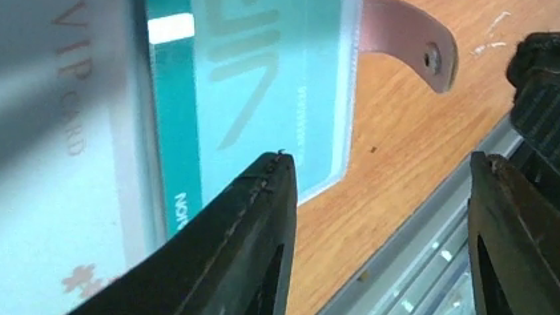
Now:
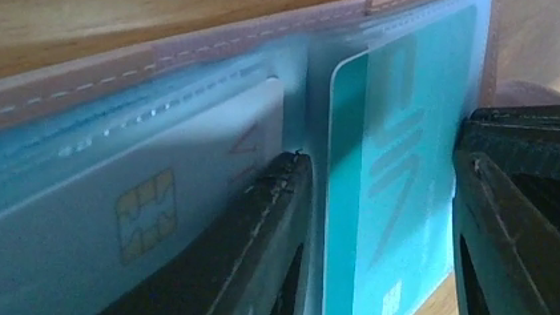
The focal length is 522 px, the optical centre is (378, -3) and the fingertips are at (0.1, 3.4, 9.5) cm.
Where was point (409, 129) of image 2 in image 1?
[259, 26]
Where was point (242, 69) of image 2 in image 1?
out of view
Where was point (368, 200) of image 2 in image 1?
[209, 83]
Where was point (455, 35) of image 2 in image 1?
out of view
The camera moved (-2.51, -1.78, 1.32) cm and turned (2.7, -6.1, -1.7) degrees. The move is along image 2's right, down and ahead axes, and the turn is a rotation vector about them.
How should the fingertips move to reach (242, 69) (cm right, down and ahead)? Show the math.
Match in image 1: out of view, so can't triangulate
Depth ≈ 8.4 cm
Right of the camera = (x - centre x) * depth / focal length = (242 - 378) * 8.4 / 522 = -2.2 cm
Down from the camera = (y - centre y) * depth / focal length = (69 - (-3)) * 8.4 / 522 = 1.2 cm
From the fingertips = (right, down, depth) - fingertips = (-2.2, 1.2, 8.4) - (0.1, 3.4, 9.5) = (-2.3, -2.2, -1.1) cm
Between the fingers? no
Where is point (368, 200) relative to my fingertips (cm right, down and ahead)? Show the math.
Match in image 1: (209, 83)
Lens distortion: small
With the camera's turn undone = (209, 83) rotated by (-2.7, 6.1, 1.7) degrees = (265, 102)
Disparity in x = 265 - 368 = -103 px
Pixels from centre = 265 - 378 = -113 px
Depth = (focal length * move right - pixels from centre * move ahead) / disparity = (522 * (-2.51) - (-113) * 1.32) / (-103) = (-1310.22 - (-149.16)) / (-103) = -1161.06 / (-103) = 11.3 cm
Right of the camera = (x - centre x) * depth / focal length = (368 - 378) * 11.3 / 522 = -0.2 cm
Down from the camera = (y - centre y) * depth / focal length = (200 - (-3)) * 11.3 / 522 = 4.4 cm
From the fingertips = (right, down, depth) - fingertips = (-0.2, 4.4, 11.3) - (0.1, 3.4, 9.5) = (-0.3, 1.0, 1.8) cm
Between the fingers? maybe
